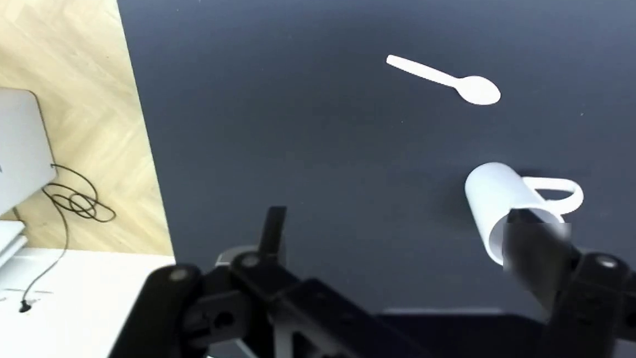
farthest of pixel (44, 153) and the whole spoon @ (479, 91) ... pixel (44, 153)
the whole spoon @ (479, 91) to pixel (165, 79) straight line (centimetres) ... 41
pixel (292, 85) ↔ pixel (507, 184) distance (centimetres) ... 30
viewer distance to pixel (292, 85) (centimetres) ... 53
